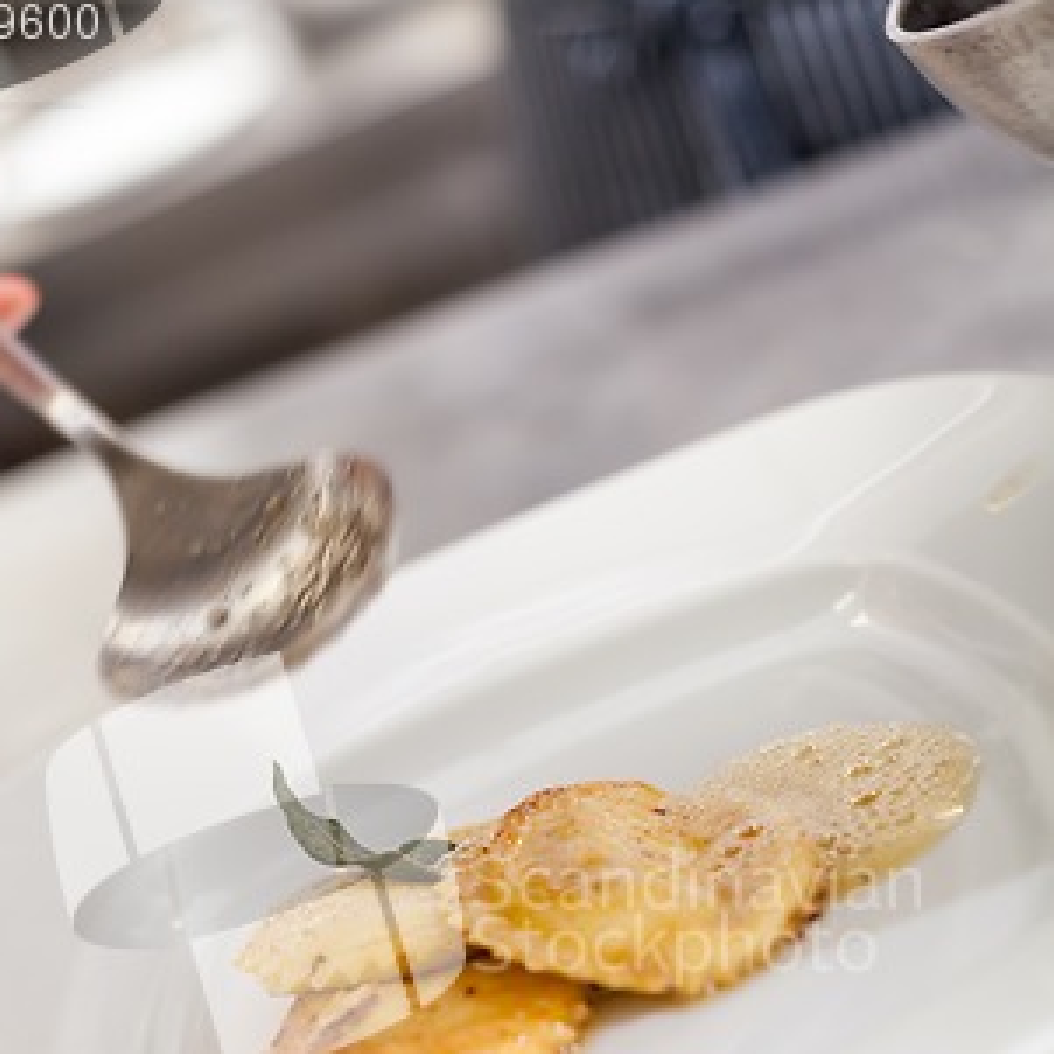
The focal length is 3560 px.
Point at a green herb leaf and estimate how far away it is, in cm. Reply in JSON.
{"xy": [348, 845], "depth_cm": 64.6}
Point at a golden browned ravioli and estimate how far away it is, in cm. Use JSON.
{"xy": [642, 887], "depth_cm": 59.7}
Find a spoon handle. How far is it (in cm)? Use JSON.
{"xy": [36, 383], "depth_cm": 77.3}
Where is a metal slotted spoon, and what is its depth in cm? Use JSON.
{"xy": [211, 537], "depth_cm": 74.9}
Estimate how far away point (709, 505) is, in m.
0.74
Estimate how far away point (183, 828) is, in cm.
70.9
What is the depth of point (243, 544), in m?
0.74
